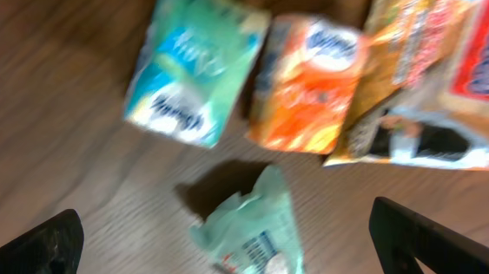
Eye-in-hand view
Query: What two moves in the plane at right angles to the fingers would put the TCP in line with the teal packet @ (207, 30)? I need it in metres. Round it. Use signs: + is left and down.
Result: 0.01, -0.06
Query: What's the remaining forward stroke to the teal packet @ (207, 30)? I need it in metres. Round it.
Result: 0.06
